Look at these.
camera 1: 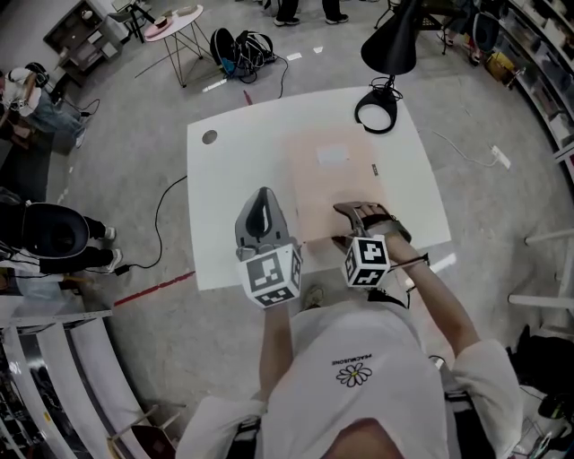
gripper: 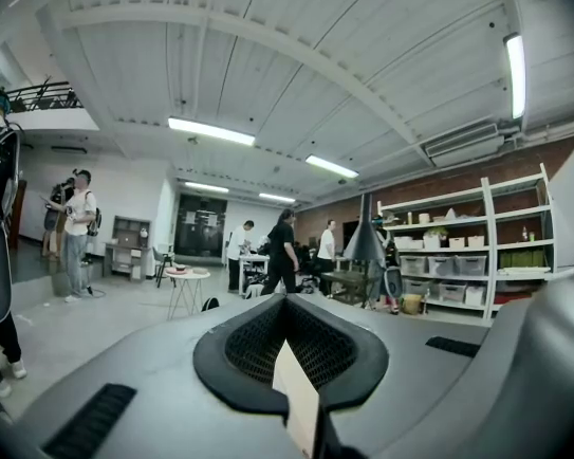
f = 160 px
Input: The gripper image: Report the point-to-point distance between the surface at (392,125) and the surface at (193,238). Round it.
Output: 5.9 meters.
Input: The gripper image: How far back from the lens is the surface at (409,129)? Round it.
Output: 1.9 meters.
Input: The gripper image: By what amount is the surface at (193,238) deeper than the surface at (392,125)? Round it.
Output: 3.2 meters.
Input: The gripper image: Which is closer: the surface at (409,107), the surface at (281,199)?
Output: The surface at (409,107).
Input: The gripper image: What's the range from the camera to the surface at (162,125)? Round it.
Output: 2.0 meters.
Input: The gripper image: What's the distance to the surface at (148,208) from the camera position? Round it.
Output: 2.9 meters.
